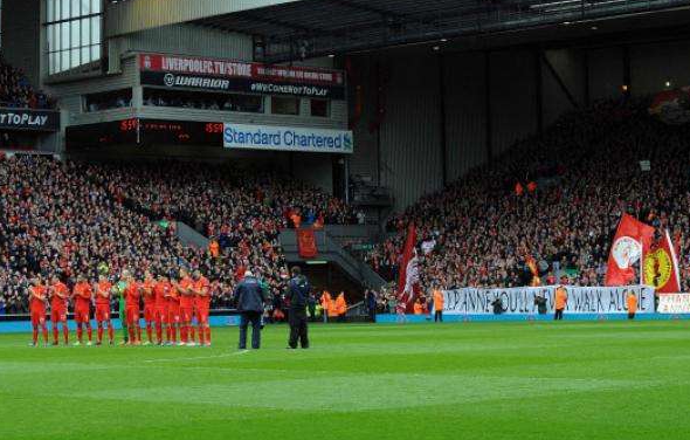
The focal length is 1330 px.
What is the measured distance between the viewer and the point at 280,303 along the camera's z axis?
2461 inches

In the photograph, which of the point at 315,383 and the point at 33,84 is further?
the point at 33,84

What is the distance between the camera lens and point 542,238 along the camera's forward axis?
65630 mm

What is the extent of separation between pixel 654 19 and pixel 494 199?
509 inches

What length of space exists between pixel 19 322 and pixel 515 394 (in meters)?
39.0

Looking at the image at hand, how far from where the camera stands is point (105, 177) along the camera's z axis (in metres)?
68.0

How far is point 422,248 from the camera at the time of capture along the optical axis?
71.1m

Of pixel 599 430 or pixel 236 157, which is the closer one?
pixel 599 430

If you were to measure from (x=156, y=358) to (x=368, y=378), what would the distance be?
27.8 ft

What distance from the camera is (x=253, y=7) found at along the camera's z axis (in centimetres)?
6185

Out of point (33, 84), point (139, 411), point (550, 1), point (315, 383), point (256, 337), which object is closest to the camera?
point (139, 411)

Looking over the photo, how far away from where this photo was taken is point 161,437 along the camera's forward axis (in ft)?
44.3

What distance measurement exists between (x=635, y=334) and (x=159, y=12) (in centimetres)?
3575

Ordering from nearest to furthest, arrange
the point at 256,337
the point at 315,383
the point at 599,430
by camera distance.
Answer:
the point at 599,430 → the point at 315,383 → the point at 256,337

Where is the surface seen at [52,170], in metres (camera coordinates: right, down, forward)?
(-14.51, -2.46, 65.81)

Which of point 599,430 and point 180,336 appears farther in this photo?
point 180,336

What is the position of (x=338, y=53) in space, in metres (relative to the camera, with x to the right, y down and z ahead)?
(-0.32, -8.39, 66.97)

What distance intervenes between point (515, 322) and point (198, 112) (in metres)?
22.9

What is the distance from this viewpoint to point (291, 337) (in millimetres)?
30128

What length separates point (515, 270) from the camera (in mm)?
63028

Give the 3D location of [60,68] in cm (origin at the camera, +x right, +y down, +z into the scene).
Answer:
(-1475, -784, 6883)

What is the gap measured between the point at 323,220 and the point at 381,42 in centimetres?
1227

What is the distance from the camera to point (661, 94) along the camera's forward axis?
73422mm
